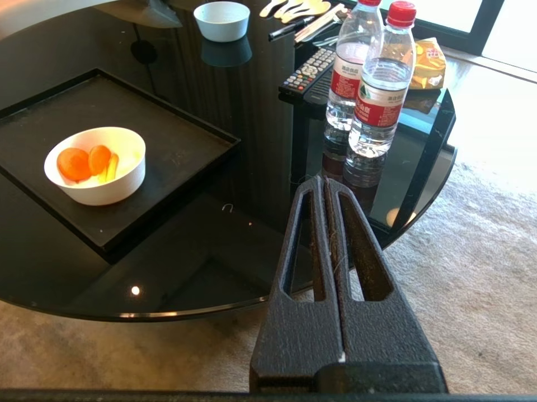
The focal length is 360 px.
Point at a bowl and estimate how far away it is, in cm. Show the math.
Position in the image: (93, 193)
Edges: (43, 166), (144, 166)
Size in pixels = 144 - 43 = 101 px
Physical size ≈ 12.4 cm
Depth = focal length * physical size / size in pixels = 360 * 12.4 / 101 = 44.2 cm
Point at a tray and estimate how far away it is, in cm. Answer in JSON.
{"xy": [14, 137], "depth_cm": 55.1}
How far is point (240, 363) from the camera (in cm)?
75.3
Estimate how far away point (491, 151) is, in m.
1.276
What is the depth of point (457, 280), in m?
0.910
